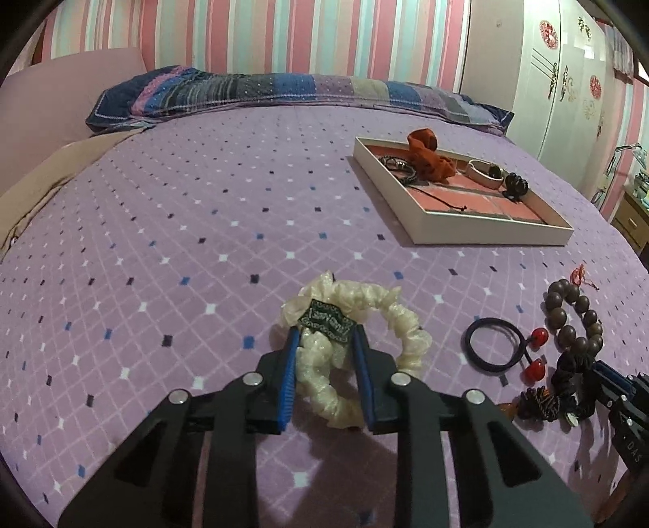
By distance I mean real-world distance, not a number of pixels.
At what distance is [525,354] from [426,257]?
0.118m

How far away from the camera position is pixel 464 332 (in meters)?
0.149

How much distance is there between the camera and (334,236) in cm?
21.7

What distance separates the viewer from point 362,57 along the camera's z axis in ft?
3.888

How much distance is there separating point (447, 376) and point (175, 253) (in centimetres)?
22.2

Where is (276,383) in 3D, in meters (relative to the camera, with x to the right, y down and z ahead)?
(-0.016, 0.038, 0.075)

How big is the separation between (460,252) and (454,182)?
0.201m

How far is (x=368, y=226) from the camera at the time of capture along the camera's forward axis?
0.233 meters

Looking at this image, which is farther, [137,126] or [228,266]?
[137,126]

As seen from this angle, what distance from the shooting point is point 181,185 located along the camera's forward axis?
0.285 m

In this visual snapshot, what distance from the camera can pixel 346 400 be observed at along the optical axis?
0.323 feet

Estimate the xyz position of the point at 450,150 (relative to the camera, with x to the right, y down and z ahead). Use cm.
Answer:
(31.1, -28.8, 51.4)

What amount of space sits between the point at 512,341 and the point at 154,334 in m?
0.248

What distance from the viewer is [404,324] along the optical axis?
4.35 inches

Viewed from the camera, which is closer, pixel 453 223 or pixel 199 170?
pixel 453 223

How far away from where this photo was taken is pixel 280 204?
25.2 centimetres

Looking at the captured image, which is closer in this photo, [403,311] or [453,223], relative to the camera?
[403,311]

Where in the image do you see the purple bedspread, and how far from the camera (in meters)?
[202,228], 0.213 meters

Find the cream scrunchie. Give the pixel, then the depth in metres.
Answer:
[358, 296], 0.114 metres
